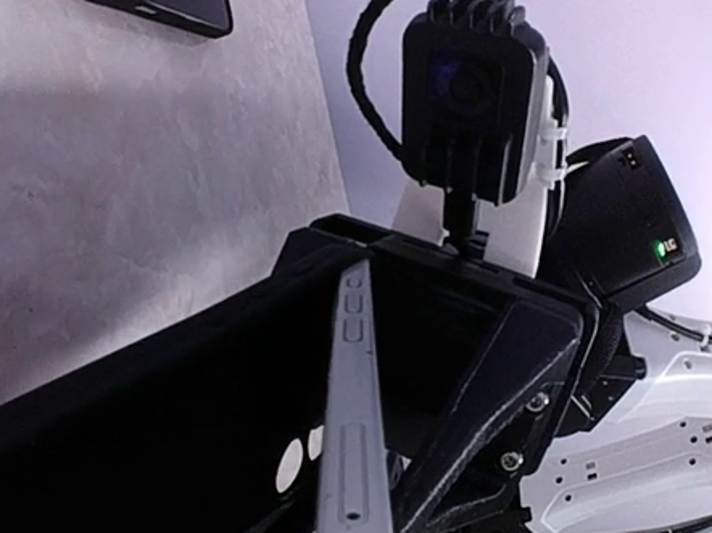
How far is the spot at (709, 68) from where the picture was taken? Report lengths in m. Reply in plain English.
Answer: 0.55m or so.
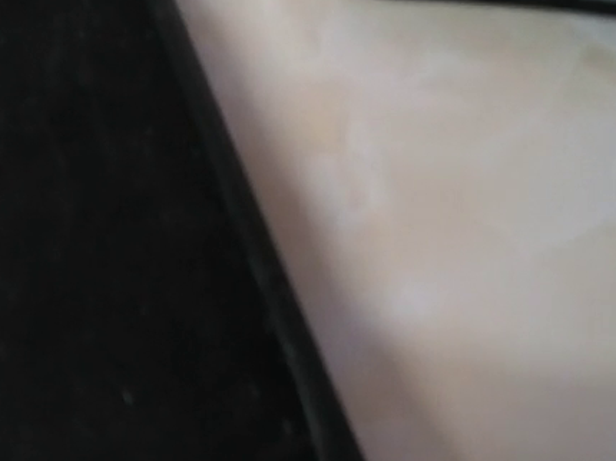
How far is the spot at (325, 425) from where the picture was taken? Report lengths in m. Reply in plain English.
Answer: 0.10m or so.
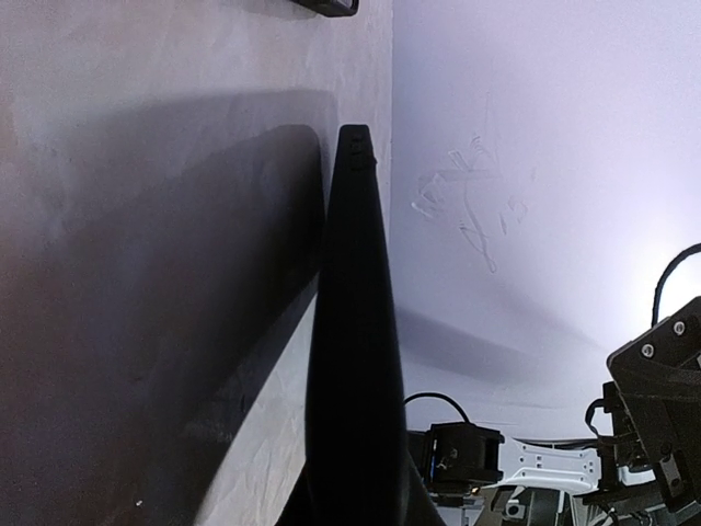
How far is the spot at (575, 72) from where the picture was taken? Report lengths in m. Reply in plain English.
Answer: 0.38m or so.
